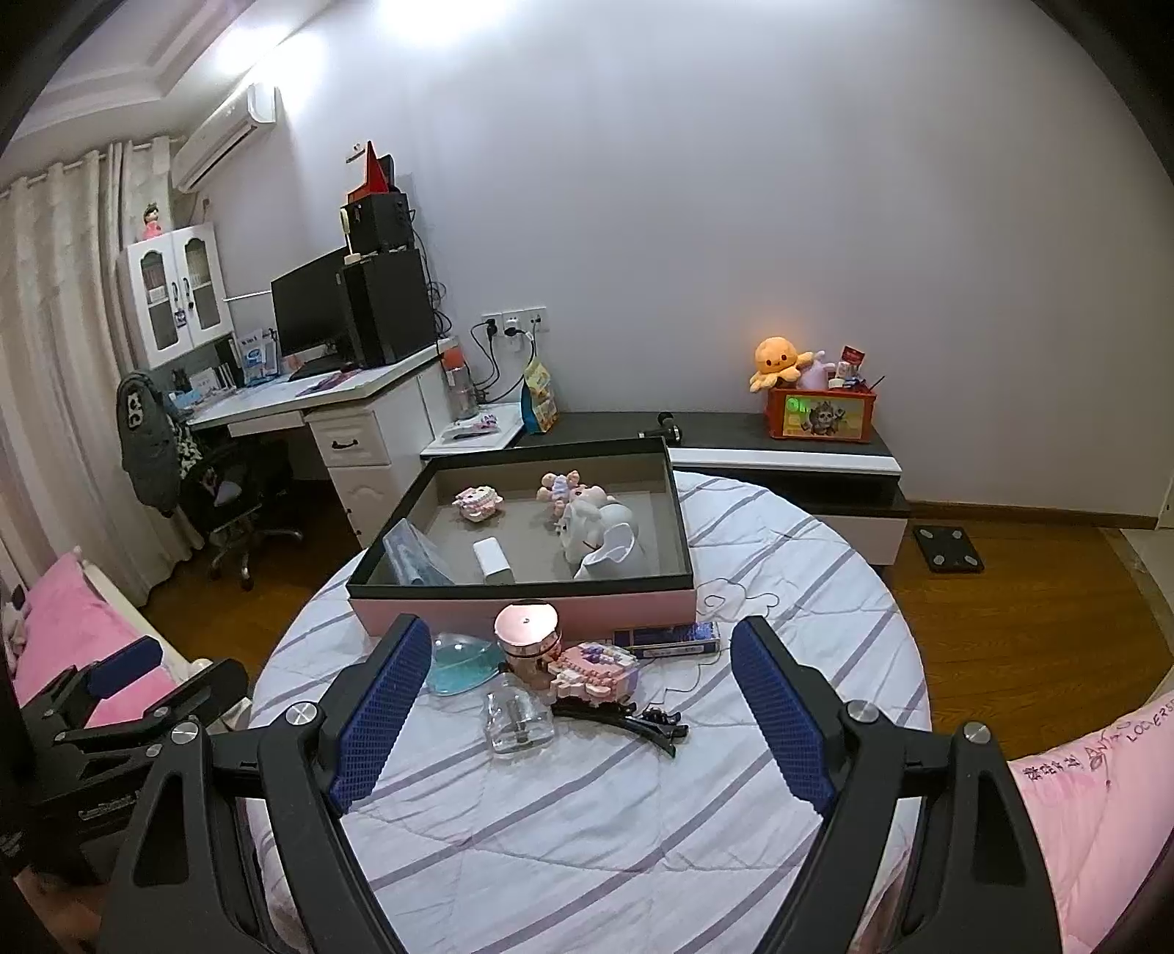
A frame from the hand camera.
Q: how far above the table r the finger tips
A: roughly 16.6 centimetres
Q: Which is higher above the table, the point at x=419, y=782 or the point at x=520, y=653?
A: the point at x=520, y=653
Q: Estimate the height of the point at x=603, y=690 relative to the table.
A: roughly 2.7 centimetres
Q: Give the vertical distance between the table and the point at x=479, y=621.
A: roughly 2.1 centimetres
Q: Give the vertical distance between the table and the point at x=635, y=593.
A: roughly 4.2 centimetres
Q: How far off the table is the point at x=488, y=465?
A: roughly 3.5 centimetres
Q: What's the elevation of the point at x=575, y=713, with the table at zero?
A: roughly 0.0 centimetres
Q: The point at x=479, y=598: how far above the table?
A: roughly 4.2 centimetres
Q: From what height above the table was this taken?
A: roughly 26.5 centimetres
